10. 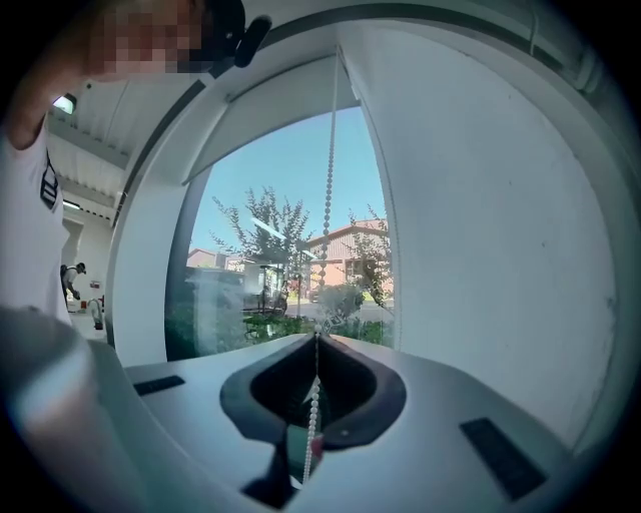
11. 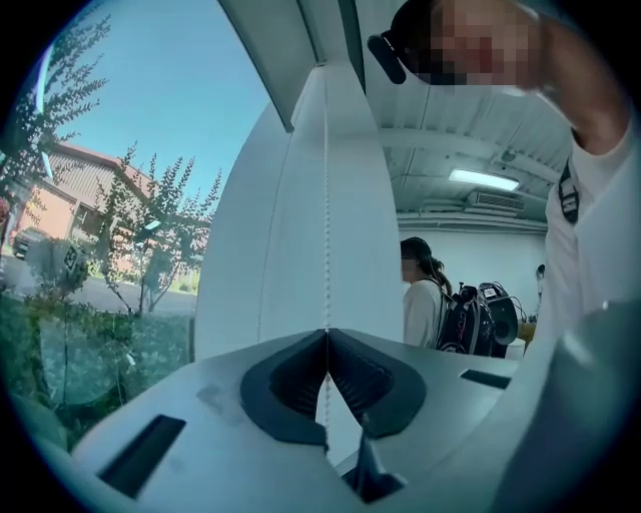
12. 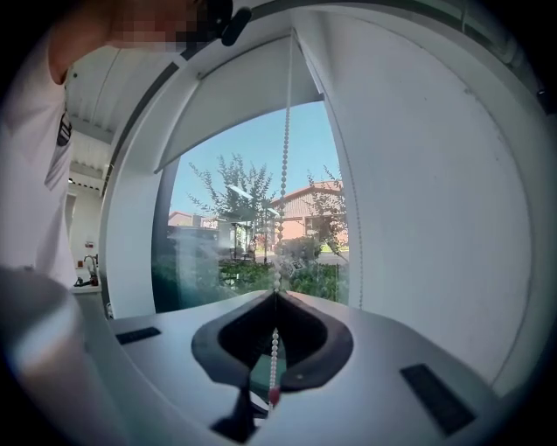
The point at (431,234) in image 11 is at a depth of 96 inches.
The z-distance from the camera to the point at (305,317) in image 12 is 3 inches.
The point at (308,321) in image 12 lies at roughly 3 inches from the camera.
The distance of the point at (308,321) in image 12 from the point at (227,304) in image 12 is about 2 inches.
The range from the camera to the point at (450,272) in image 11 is 86 inches.
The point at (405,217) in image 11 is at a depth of 88 inches.
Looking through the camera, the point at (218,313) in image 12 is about 3 inches away.
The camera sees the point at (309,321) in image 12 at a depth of 3 inches.
